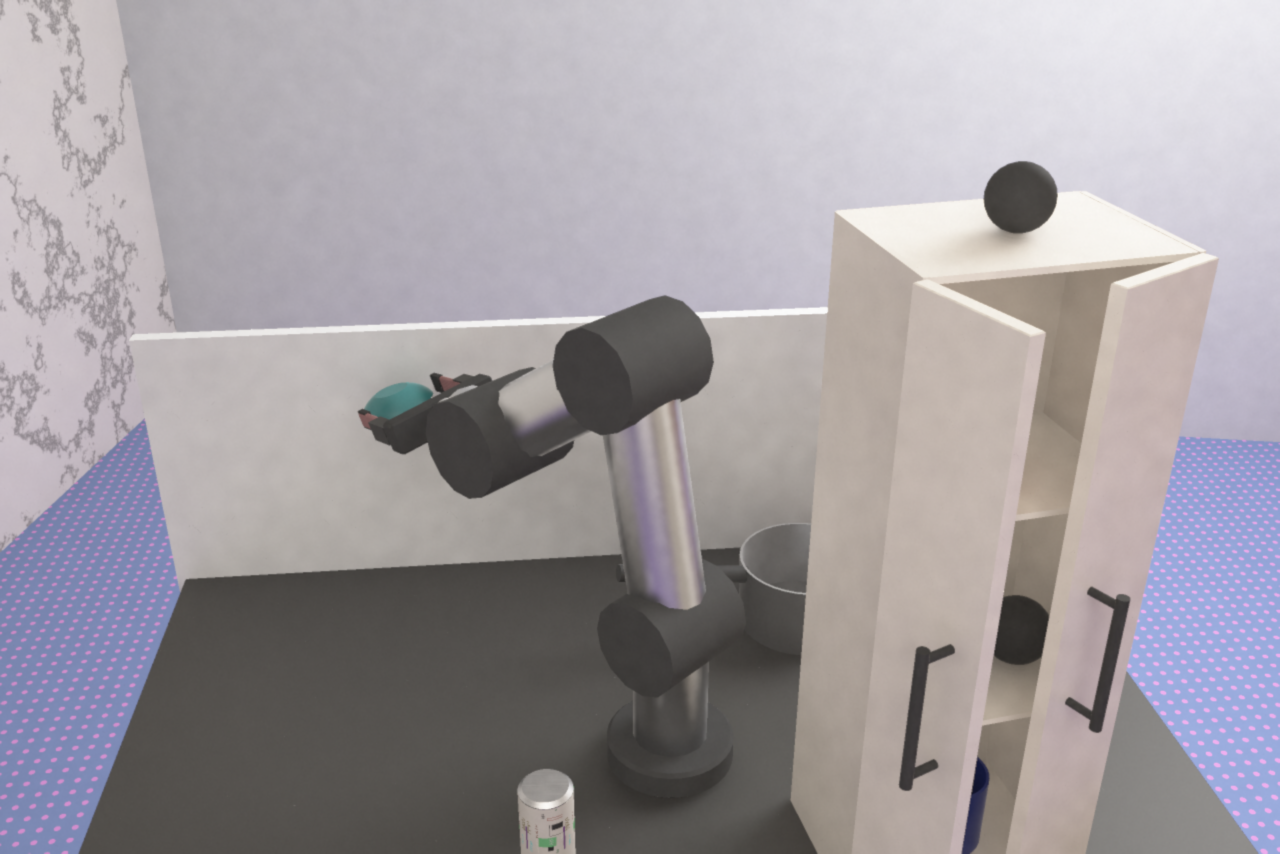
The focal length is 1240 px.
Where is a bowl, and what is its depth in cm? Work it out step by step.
Position in the image: (397, 399)
Edge pixels: (371, 411), (423, 385)
Apparent span = √((423 - 371)² + (411 - 385)²) = 58 px
Physical span ≈ 7.2 cm
Distance = focal length · physical span / apparent span = 1240 · 7.2 / 58 = 153.9 cm
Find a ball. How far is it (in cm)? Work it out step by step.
Position in the image: (1021, 630)
Edge pixels: (1016, 664), (1027, 597)
Apparent span = √((1027 - 1016)² + (664 - 597)²) = 68 px
Physical span ≈ 6.4 cm
Distance = focal length · physical span / apparent span = 1240 · 6.4 / 68 = 116.7 cm
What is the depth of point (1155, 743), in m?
1.43
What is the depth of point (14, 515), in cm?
332.3
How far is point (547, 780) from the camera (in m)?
1.19
